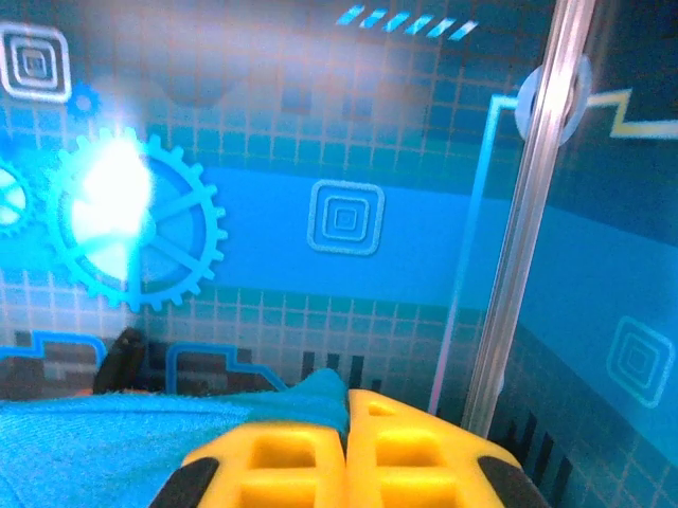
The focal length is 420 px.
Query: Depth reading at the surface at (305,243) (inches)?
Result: 26.0
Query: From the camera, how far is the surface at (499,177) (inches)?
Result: 25.1
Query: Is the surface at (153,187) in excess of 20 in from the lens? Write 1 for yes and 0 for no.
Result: 1
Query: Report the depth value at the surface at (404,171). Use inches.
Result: 25.0
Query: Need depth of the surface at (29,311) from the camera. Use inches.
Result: 26.3
